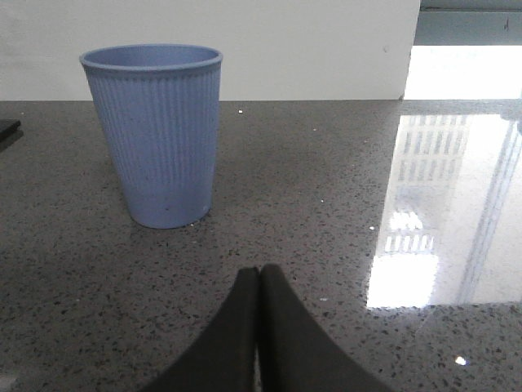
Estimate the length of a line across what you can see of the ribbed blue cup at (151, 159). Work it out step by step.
Physical span ≈ 12.2 cm
Edges: (151, 44), (151, 226)
Apparent span = 226 − 44 = 182 px
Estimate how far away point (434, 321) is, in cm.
19.9
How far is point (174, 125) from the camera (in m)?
0.23
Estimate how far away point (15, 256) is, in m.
0.24
